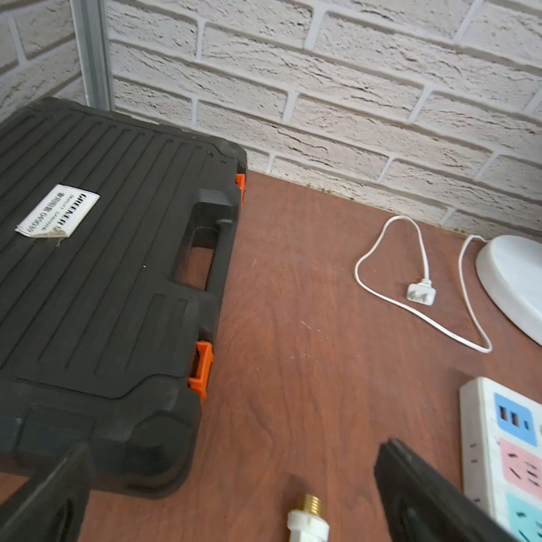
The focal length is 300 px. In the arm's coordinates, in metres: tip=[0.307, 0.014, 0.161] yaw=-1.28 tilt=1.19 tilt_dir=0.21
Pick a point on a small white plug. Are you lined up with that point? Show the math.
Small white plug: at (422, 292)
Where the gripper would land if it went straight down: (195, 504)
Error right in the image: about 0.257 m
Error up in the image: about 0.203 m
Image right, in the arm's axes = (cos(yaw), sin(yaw)) = (cos(-1.28), sin(-1.28)) = (0.287, -0.958)
Image up, in the arm's axes = (-sin(yaw), cos(yaw)) = (0.958, 0.287)
Move = error right * image right + error up * image up = 0.257 * (0.287, -0.958) + 0.203 * (0.958, 0.287) = (0.268, -0.188) m
Goal = tip + move = (0.307, 0.014) + (0.268, -0.188) = (0.575, -0.174) m
Length of the move = sqrt(0.268^2 + (-0.188)^2) = 0.327 m
Lined up (within 0.02 m)? 0.327 >= 0.02, so no
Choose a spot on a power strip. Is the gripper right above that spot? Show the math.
Power strip: at (521, 475)
Where the gripper would land if it went straight down: (195, 504)
Error right in the image: about 0.252 m
Error up in the image: about 0.020 m
Image right, in the arm's axes = (cos(yaw), sin(yaw)) = (cos(-1.28), sin(-1.28)) = (0.287, -0.958)
Image up, in the arm's axes = (-sin(yaw), cos(yaw)) = (0.958, 0.287)
Move = error right * image right + error up * image up = 0.252 * (0.287, -0.958) + 0.020 * (0.958, 0.287) = (0.091, -0.236) m
Goal = tip + move = (0.307, 0.014) + (0.091, -0.236) = (0.398, -0.222) m
Length of the move = sqrt(0.091^2 + (-0.236)^2) = 0.253 m
Lined up (within 0.02 m)? 0.253 >= 0.02, so no
